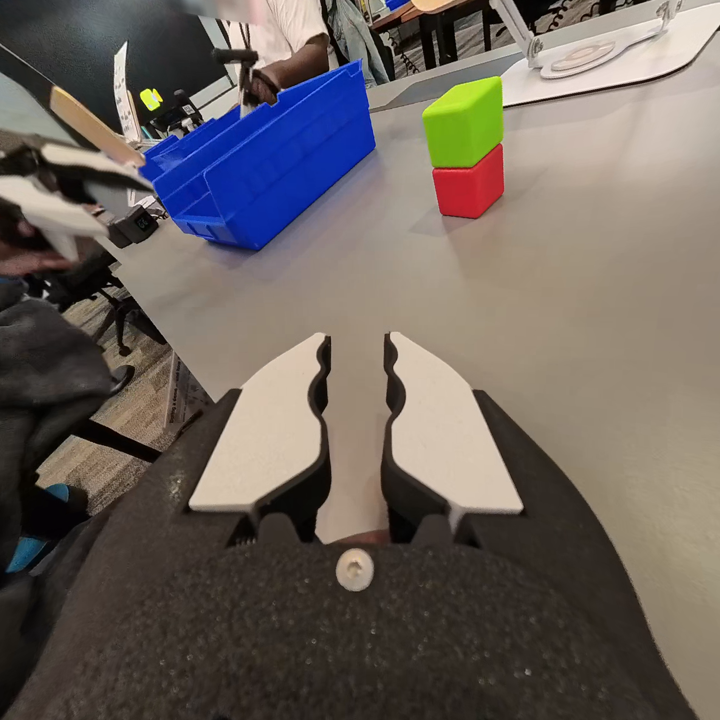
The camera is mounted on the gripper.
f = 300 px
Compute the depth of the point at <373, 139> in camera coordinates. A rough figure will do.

47 cm.

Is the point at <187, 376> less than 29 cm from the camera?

No.

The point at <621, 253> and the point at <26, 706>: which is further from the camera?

The point at <621, 253>.

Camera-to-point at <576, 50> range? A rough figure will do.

38 cm.

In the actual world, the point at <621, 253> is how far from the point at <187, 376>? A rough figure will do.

76 cm.

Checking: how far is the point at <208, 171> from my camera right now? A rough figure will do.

32 cm.

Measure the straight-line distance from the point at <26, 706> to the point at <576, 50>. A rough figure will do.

63 cm.

